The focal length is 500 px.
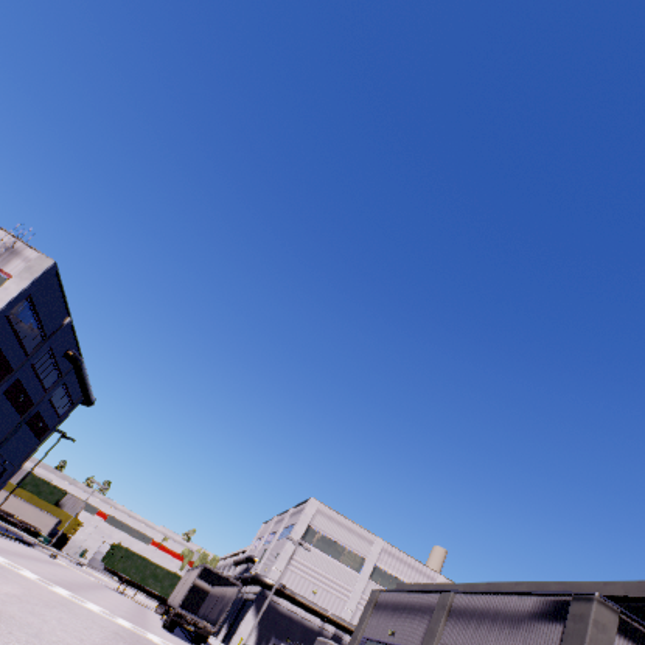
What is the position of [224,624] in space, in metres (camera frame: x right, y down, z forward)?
(-10.47, 33.25, 52.05)

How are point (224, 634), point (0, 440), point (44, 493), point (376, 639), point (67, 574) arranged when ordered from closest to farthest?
point (376, 639) → point (67, 574) → point (0, 440) → point (224, 634) → point (44, 493)

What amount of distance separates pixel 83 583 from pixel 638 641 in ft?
109

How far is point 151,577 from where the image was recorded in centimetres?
4645

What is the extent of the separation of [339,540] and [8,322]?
108 feet

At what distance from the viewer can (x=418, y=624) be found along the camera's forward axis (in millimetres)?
20402

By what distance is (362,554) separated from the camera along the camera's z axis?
1867 inches

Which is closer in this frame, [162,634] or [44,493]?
[162,634]

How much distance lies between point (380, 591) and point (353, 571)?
22632 millimetres

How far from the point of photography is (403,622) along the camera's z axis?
21713 mm

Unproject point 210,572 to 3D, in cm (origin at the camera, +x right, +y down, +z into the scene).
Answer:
(-711, 1651, 3160)

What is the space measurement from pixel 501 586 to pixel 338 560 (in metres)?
22.0

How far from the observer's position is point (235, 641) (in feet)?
134

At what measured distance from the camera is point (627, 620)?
12640 mm

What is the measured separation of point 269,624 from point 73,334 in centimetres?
3017

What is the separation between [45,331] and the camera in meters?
40.1

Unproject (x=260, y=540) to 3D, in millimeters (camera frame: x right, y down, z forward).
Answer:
(-7906, 29326, 64221)

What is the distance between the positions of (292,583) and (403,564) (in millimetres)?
11712

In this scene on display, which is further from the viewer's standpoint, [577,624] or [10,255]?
[10,255]

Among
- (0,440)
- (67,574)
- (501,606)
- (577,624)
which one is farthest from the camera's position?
(0,440)

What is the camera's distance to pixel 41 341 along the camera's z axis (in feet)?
133

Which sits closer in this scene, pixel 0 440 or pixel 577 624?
pixel 577 624

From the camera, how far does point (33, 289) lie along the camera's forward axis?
34863 millimetres
